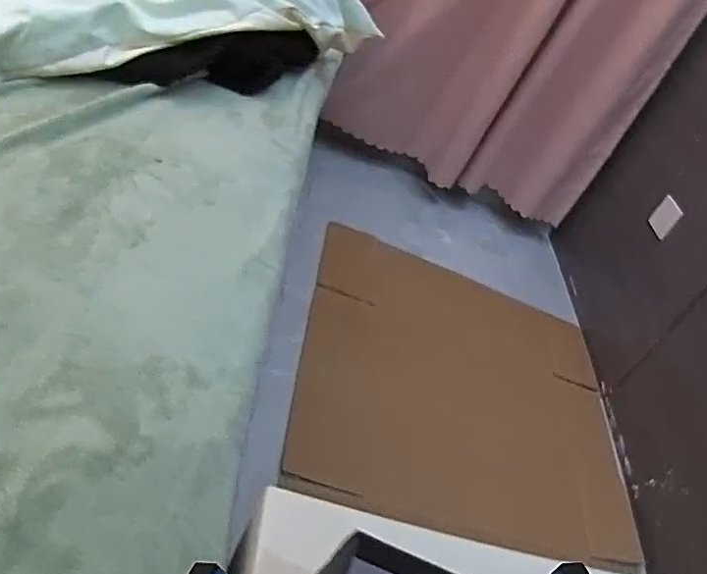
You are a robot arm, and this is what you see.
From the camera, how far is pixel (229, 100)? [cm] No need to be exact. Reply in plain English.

From where the picture was taken, pixel (229, 100) is about 58 centimeters away.

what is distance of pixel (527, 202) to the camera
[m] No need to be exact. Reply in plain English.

Pixel (527, 202) is at a depth of 1.65 meters.

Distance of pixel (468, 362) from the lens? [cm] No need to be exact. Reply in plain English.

From the lens, pixel (468, 362) is about 115 centimeters away.

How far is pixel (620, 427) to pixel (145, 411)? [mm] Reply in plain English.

The vector from pixel (620, 427) to pixel (145, 411) has a length of 1120 millimeters.

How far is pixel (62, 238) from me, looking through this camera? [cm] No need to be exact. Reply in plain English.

The camera is separated from pixel (62, 238) by 34 centimeters.

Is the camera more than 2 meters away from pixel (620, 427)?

nope

